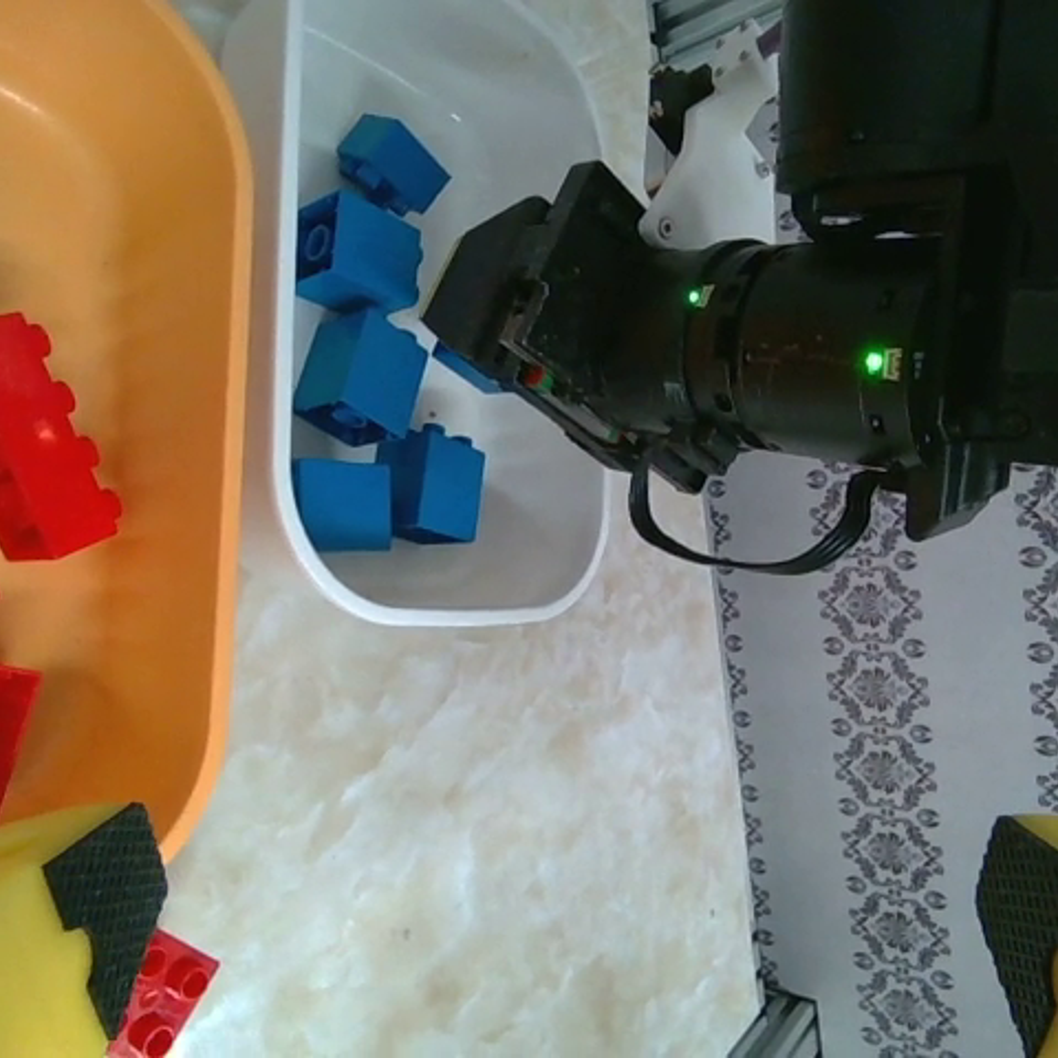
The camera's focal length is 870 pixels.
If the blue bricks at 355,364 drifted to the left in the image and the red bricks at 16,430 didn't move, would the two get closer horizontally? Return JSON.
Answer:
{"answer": "yes"}
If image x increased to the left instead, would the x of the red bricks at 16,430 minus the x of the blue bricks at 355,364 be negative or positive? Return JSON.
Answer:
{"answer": "positive"}
